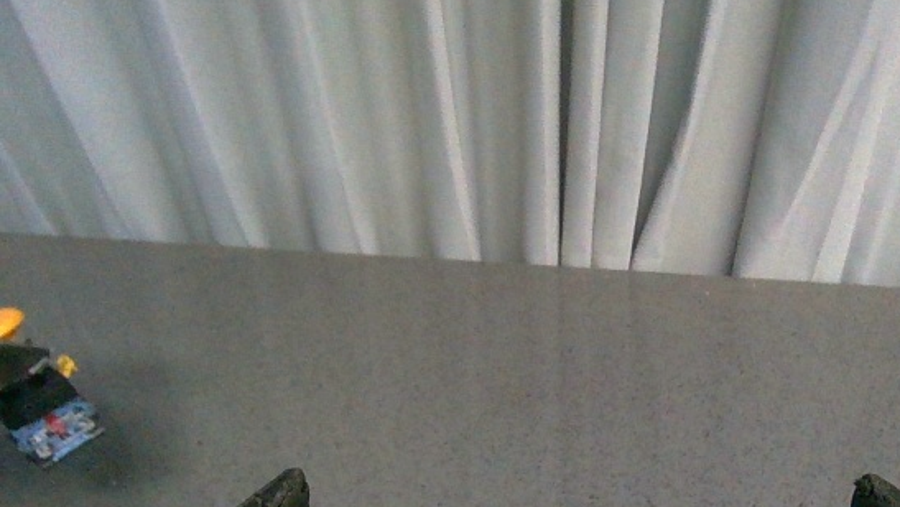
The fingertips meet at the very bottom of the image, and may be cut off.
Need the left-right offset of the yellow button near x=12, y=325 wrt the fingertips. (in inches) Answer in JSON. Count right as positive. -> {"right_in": -11.9}
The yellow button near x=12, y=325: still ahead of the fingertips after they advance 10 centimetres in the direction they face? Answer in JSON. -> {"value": true}
